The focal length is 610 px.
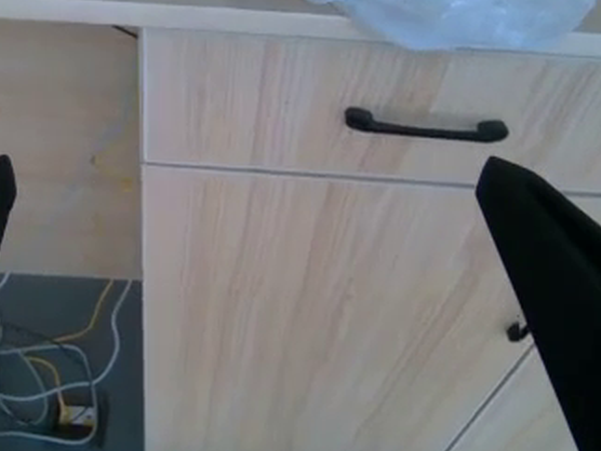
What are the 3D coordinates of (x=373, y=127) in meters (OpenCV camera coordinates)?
(0.054, -0.074, 0.473)

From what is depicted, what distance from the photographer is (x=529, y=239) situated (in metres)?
0.12

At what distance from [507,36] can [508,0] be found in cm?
2.4

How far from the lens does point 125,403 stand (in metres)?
1.14

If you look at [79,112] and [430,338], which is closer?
[430,338]

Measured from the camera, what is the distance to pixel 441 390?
815 millimetres

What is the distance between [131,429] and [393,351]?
616 millimetres

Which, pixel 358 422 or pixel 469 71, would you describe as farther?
pixel 358 422

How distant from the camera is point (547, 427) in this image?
91.1 centimetres

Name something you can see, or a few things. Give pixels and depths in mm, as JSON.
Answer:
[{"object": "cabinet", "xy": [358, 340], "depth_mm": 713}]

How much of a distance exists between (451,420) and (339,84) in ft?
1.93

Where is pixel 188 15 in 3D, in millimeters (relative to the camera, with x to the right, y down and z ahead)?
(-74, -140, 396)

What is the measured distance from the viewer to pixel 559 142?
1.691 feet

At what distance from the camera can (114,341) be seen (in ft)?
3.98

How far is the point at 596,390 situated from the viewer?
0.10 meters

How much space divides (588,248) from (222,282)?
0.52 m

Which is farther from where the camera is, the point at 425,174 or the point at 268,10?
the point at 425,174

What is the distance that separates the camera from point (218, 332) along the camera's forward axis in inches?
26.97
